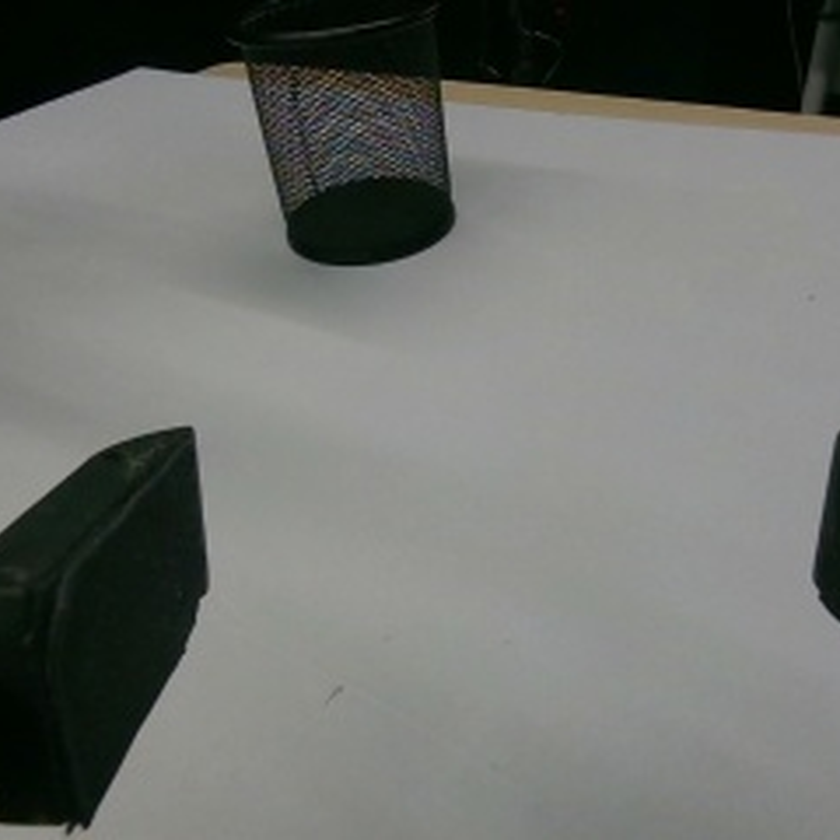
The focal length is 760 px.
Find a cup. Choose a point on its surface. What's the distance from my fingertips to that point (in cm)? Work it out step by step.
Where the fingertips would meet: at (503, 463), depth ≈ 11.2 cm
Cup: at (351, 134), depth ≈ 30.8 cm
Forward = object depth - fingertip depth = 30.8 - 11.2 = 19.6 cm
Right of the fingertips ≈ -4.6 cm
Down from the fingertips ≈ -12.2 cm
Straight-line distance = sqrt(forward^2 + right^2 + down^2) = sqrt(19.6^2 + (-4.6)^2 + (-12.2)^2) = 23.5 cm
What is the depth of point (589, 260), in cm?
32.9
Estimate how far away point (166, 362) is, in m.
0.303
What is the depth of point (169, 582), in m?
0.082
